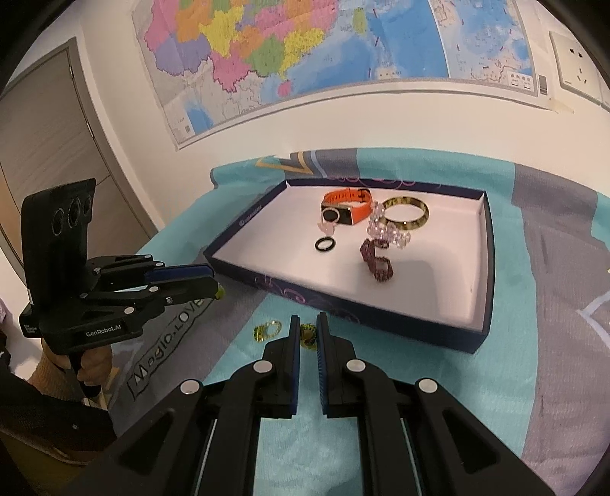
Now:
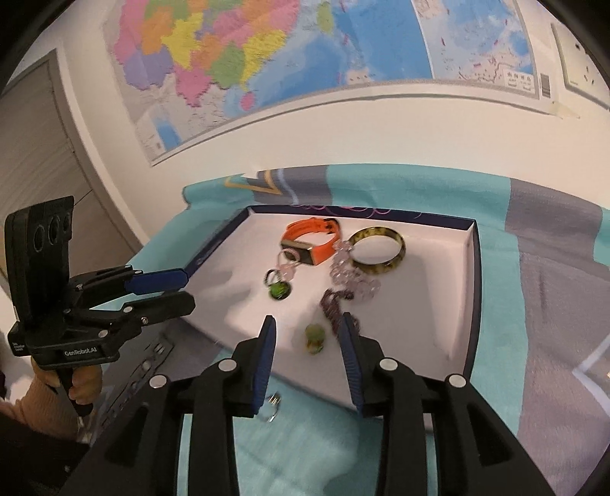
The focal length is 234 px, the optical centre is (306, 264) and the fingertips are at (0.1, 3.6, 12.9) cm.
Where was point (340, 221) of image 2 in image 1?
[372, 191]
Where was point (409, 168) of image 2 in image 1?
[428, 152]
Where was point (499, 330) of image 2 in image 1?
[510, 273]
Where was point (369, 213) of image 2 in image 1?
[397, 184]
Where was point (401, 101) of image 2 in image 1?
[422, 95]
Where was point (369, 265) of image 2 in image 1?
[400, 223]
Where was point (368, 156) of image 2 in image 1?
[393, 141]
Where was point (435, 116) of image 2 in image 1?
[451, 109]
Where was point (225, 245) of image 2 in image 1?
[266, 210]
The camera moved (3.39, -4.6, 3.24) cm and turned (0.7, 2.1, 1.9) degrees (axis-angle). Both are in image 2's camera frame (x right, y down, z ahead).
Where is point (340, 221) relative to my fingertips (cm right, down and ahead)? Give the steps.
Match in image 1: (372, 191)
Lens distortion: too large to triangulate
Depth by eye ≈ 26.4 cm
Right of the camera ≈ 4.0 cm
Down from the camera ≈ -4.9 cm
Offset = (right, down, depth) - fingertips = (4.0, -4.9, 26.4) - (0.1, 3.6, 12.9) = (3.9, -8.5, 13.5) cm
Between the fingers? no
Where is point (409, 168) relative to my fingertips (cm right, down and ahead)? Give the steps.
Match in image 1: (428, 152)
Lens distortion: too large to triangulate
Depth by eye ≈ 25.9 cm
Right of the camera ≈ 13.1 cm
Down from the camera ≈ -12.2 cm
Offset = (right, down, depth) - fingertips = (13.1, -12.2, 25.9) - (0.1, 3.6, 12.9) = (13.0, -15.8, 13.0) cm
Between the fingers? no
